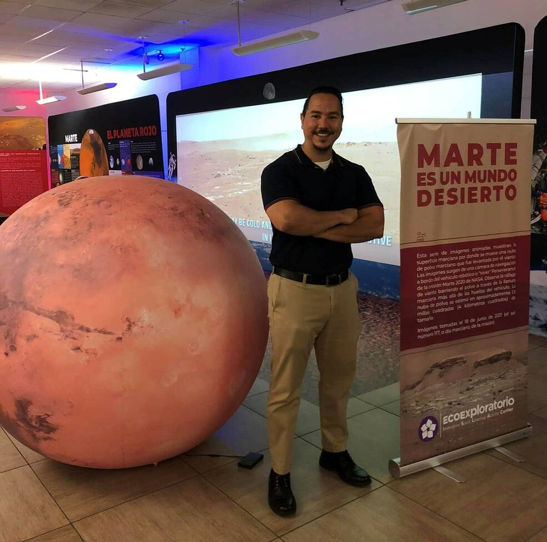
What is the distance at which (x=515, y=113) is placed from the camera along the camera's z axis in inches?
182

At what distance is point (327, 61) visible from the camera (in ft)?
22.4

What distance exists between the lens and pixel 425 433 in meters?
2.78

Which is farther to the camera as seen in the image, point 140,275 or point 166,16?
point 166,16

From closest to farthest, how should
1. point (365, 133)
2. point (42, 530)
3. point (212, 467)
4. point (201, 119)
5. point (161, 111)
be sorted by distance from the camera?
point (42, 530)
point (212, 467)
point (365, 133)
point (201, 119)
point (161, 111)

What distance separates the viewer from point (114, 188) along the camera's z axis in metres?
2.65

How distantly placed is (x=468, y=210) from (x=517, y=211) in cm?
35

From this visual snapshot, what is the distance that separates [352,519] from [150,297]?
4.19 feet

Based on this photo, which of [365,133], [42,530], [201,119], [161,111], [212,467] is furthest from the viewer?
[161,111]

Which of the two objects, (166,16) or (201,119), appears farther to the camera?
(201,119)

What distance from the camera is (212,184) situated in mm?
9250

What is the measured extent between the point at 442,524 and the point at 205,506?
3.36ft

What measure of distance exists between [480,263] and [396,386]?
1357mm

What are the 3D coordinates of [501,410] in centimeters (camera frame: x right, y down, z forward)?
(122, 75, 303)

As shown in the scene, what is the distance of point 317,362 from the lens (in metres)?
2.70

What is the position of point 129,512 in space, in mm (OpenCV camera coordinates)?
(-632, 1056, 2463)

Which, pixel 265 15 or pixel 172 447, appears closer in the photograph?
pixel 172 447

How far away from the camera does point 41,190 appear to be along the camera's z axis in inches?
289

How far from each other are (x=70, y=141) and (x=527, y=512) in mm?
12581

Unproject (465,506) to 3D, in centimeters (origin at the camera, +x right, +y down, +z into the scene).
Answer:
(85, 104, 249)

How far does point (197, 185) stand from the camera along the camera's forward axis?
9570 mm

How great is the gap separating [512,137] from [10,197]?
640 centimetres

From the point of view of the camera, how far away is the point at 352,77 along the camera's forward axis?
6.61m
